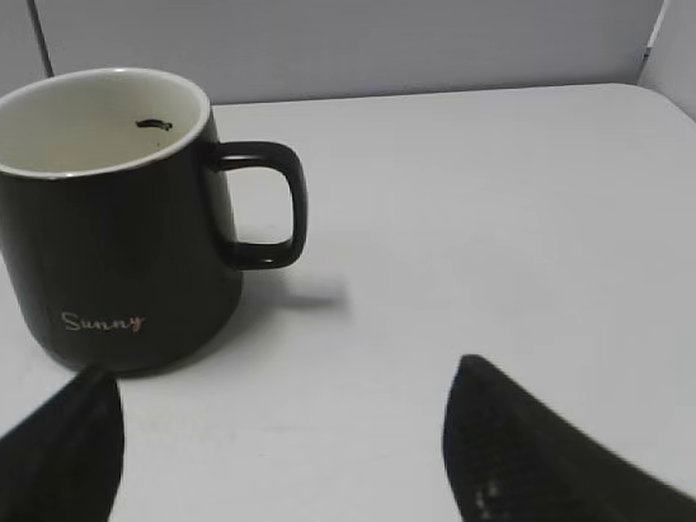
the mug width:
11.0 cm
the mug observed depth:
19.5 cm
